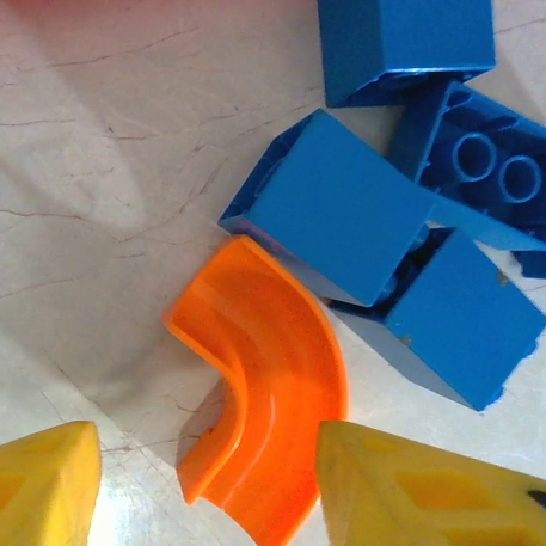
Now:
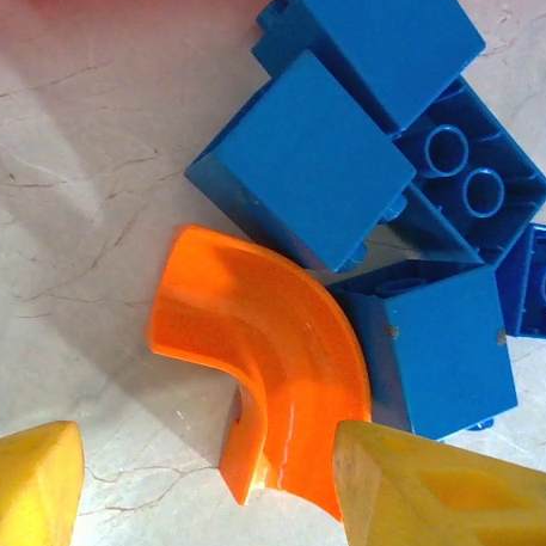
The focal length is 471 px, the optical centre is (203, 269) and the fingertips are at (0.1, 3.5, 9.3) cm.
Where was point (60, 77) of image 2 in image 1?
[153, 41]
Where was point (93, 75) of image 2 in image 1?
[182, 40]
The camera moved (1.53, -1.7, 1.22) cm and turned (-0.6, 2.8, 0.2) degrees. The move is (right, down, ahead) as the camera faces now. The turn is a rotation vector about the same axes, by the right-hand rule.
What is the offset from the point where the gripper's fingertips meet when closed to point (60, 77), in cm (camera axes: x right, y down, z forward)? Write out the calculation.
In image 1: (153, 41)
Lens distortion: small
Without the rotation = (153, 41) rotated by (0.6, -2.8, -0.2) degrees = (128, 34)
Disparity in x = 128 - 60 = 68 px
Pixels from centre = 128 - 203 = -75 px
Depth = (focal length * move right - pixels from centre * move ahead) / disparity = (471 * 1.53 - (-75) * 1.22) / 68 = (720.63 - (-91.5)) / 68 = 812.13 / 68 = 11.9 cm
Right of the camera = (x - centre x) * depth / focal length = (60 - 203) * 11.9 / 471 = -3.6 cm
Down from the camera = (y - centre y) * depth / focal length = (77 - 269) * 11.9 / 471 = -4.9 cm
Offset = (right, down, depth) - fingertips = (-3.6, -4.9, 11.9) - (0.1, 3.5, 9.3) = (-3.7, -8.4, 2.6) cm
Between the fingers? no
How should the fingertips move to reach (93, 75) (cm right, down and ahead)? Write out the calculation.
In image 1: (182, 40)
Lens distortion: small
Without the rotation = (182, 40) rotated by (0.6, -2.8, -0.2) degrees = (158, 33)
Disparity in x = 158 - 93 = 65 px
Pixels from centre = 158 - 203 = -45 px
Depth = (focal length * move right - pixels from centre * move ahead) / disparity = (471 * 1.53 - (-45) * 1.22) / 65 = (720.63 - (-54.9)) / 65 = 775.53 / 65 = 11.9 cm
Right of the camera = (x - centre x) * depth / focal length = (93 - 203) * 11.9 / 471 = -2.8 cm
Down from the camera = (y - centre y) * depth / focal length = (75 - 269) * 11.9 / 471 = -4.9 cm
Offset = (right, down, depth) - fingertips = (-2.8, -4.9, 11.9) - (0.1, 3.5, 9.3) = (-2.9, -8.4, 2.6) cm
Between the fingers? no
